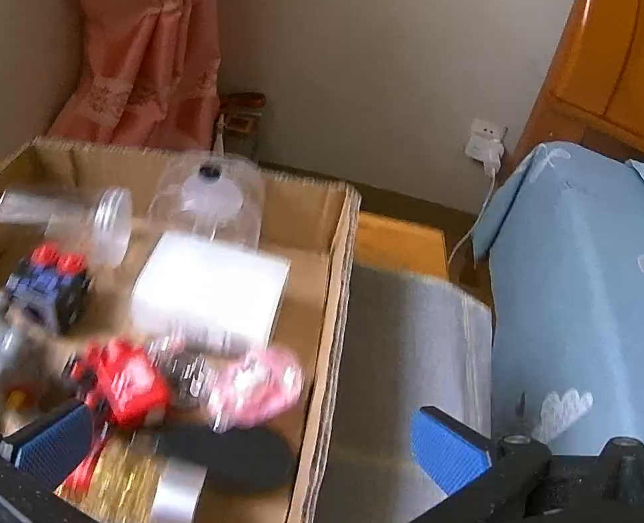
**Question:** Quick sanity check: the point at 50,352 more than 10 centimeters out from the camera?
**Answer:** Yes

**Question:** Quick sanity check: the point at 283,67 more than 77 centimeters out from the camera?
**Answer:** Yes

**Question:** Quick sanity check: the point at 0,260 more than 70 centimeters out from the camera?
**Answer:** No

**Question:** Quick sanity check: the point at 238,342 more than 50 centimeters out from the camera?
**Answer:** No

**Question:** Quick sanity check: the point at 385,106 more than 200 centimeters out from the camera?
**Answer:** No

